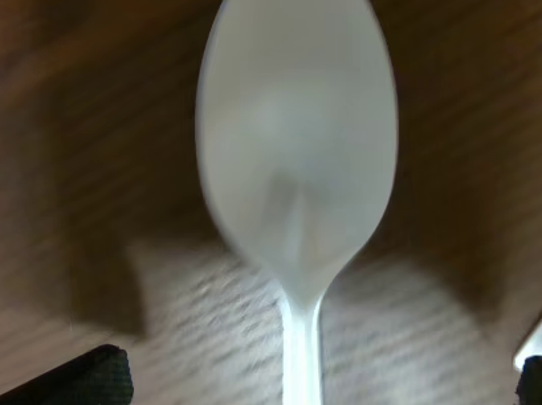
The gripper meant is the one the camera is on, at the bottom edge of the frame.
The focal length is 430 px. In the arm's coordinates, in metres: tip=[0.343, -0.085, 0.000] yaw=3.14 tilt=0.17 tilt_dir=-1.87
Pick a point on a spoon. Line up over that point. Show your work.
Spoon: at (296, 113)
Where the gripper would land: (318, 357)
Error right in the image ≈ -0.004 m
Error up in the image ≈ 0.058 m
Image right, in the arm's axes = (cos(yaw), sin(yaw)) = (cos(3.14), sin(3.14)) = (-1.000, 0.002)
Image up, in the arm's axes = (-sin(yaw), cos(yaw)) = (-0.002, -1.000)
Move = error right × image right + error up × image up = -0.004 × (-1.000, 0.002) + 0.058 × (-0.002, -1.000) = (0.004, -0.058) m
New position = tip + move = (0.343, -0.085) + (0.004, -0.058) = (0.347, -0.143) m
Distance to move = √(0.004² + (-0.058)²) = 0.058 m
Already lined up (within 0.02 m)? 0.058 ≥ 0.02, so no
